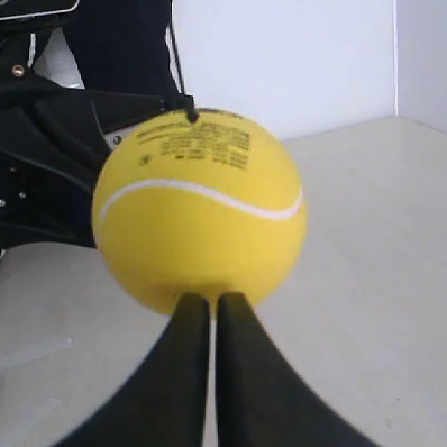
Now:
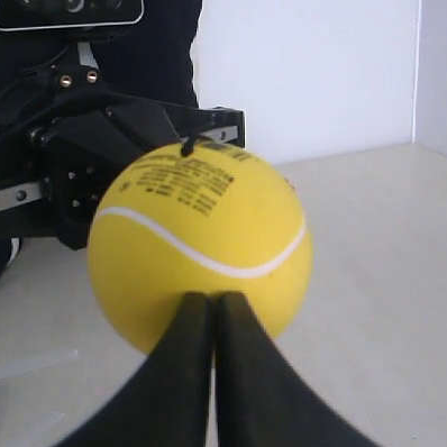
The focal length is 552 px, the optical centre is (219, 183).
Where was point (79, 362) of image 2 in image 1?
[72, 350]
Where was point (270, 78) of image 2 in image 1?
[249, 59]
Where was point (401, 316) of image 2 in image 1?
[386, 284]
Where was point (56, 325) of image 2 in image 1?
[49, 316]
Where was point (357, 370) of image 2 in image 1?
[344, 338]
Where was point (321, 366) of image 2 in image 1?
[309, 337]
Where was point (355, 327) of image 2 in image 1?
[341, 298]
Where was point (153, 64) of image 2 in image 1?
[130, 52]
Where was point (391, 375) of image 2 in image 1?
[376, 341]
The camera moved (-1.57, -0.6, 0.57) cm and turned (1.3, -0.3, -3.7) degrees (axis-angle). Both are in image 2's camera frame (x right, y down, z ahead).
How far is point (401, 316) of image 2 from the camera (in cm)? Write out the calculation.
In image 1: (386, 284)
Lens distortion: small
Corrected for the turn = (386, 284) rotated by (-1.3, 0.3, 3.7) degrees = (383, 308)
Shift in x = 383 - 401 = -18 px
Pixels from centre = 383 - 219 = 164 px
Depth = (focal length * move right - pixels from centre * move ahead) / shift = (552 * (-1.57) - 164 * 0.57) / (-18) = (-866.64 - 93.48) / (-18) = -960.12 / (-18) = 53.3 cm
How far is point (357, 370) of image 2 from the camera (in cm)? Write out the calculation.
In image 1: (344, 338)
Lens distortion: small
Corrected for the turn = (344, 338) rotated by (-1.3, 0.3, 3.7) degrees = (337, 360)
Shift in x = 337 - 357 = -20 px
Pixels from centre = 337 - 219 = 118 px
Depth = (focal length * move right - pixels from centre * move ahead) / shift = (552 * (-1.57) - 118 * 0.57) / (-20) = (-866.64 - 67.26) / (-20) = -933.9 / (-20) = 46.7 cm
